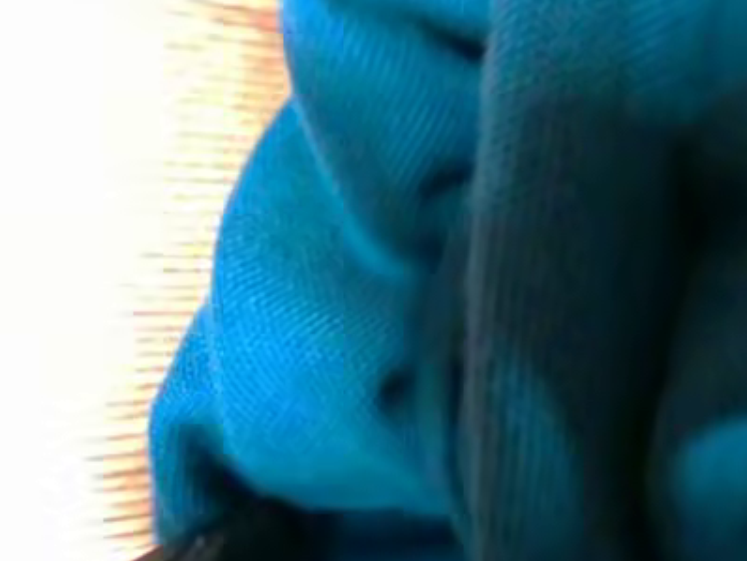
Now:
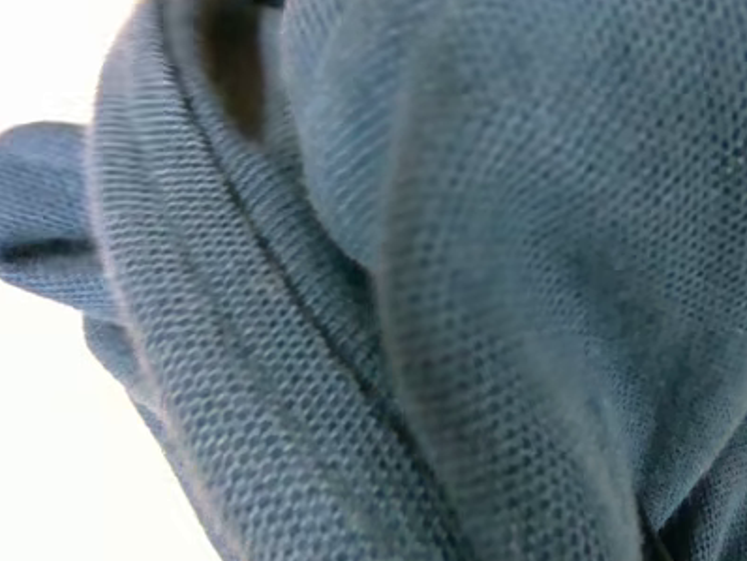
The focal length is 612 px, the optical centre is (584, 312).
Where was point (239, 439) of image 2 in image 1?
moved
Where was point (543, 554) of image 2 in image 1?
moved
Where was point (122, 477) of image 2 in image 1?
out of view
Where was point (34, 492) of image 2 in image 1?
out of view
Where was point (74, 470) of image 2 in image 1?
out of view
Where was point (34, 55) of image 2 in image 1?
out of view
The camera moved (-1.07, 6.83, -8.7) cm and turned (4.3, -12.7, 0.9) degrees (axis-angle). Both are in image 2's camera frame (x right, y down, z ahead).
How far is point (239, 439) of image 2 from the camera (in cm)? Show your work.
In image 1: it moved, so can't triangulate
Depth by eye ≈ 6.7 cm
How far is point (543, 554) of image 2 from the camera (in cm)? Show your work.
In image 1: it moved, so can't triangulate
Depth by eye ≈ 6.5 cm
